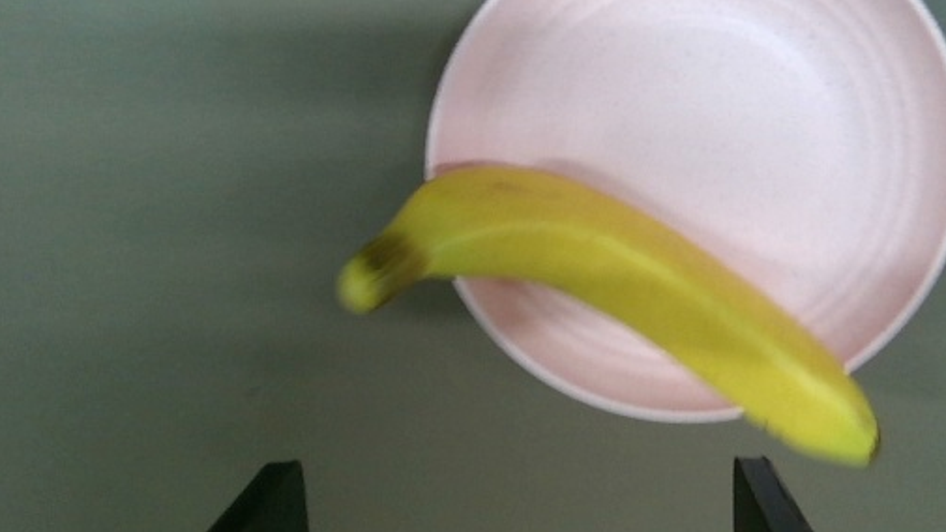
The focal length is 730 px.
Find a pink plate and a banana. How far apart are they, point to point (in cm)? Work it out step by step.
Pink plate: pixel (716, 60), depth ≈ 26.5 cm
Banana: pixel (478, 220), depth ≈ 25.1 cm
Gap in the image plane ≈ 10.3 cm
Depth gap = 26.5 - 25.1 = 1.4 cm
Distance = √(gap in the image plane² + depth gap²) = √(10.3² + 1.4²) = 10.4 cm
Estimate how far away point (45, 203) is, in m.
0.310
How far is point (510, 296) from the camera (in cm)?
29.1
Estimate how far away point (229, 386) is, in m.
0.330
